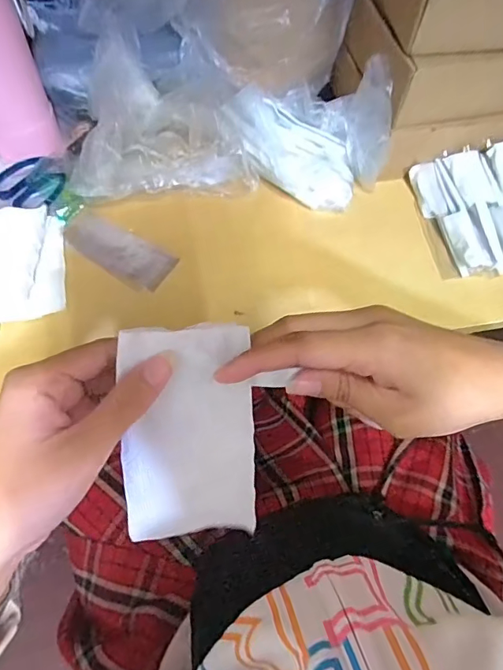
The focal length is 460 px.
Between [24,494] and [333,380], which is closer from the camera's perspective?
[24,494]

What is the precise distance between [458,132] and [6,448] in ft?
1.878

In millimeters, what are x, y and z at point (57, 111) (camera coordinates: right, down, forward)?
(-245, -283, 585)

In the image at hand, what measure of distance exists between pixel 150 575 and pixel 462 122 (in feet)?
1.956

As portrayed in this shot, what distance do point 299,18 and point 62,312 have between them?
0.396m

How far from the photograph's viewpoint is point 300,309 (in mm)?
489

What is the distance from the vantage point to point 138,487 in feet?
0.824

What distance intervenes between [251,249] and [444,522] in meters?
0.341

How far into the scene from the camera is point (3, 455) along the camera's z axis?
19.6 cm

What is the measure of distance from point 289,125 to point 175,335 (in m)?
0.437

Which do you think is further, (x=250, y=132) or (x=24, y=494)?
(x=250, y=132)

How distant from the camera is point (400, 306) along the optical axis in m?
0.510

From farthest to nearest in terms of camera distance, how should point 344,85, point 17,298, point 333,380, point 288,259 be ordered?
point 344,85, point 288,259, point 17,298, point 333,380

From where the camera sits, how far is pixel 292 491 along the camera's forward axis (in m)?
0.478

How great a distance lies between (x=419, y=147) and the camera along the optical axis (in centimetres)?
54.9

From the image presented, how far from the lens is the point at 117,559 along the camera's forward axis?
442mm

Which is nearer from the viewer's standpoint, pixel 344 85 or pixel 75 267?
pixel 75 267

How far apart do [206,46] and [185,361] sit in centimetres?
46.7

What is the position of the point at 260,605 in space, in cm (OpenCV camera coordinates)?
(0.5, 15.0, 25.5)

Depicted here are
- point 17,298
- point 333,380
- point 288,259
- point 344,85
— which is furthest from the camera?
point 344,85

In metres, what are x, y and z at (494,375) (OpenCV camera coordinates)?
(0.118, 0.020, 0.224)

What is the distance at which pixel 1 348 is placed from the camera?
448mm

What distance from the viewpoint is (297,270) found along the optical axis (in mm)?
510
